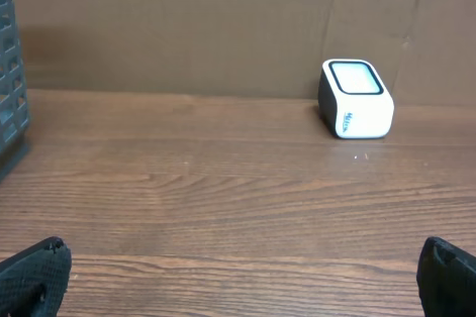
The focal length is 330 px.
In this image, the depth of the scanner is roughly 48.6 centimetres.
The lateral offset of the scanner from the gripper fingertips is 17.5 centimetres to the right.
